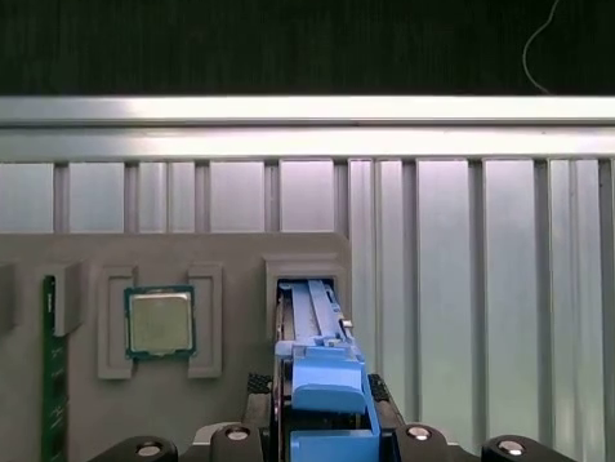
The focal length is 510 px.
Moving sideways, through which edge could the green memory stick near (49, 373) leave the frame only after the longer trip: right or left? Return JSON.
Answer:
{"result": "right"}
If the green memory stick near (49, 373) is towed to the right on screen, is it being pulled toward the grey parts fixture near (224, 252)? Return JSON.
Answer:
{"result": "yes"}
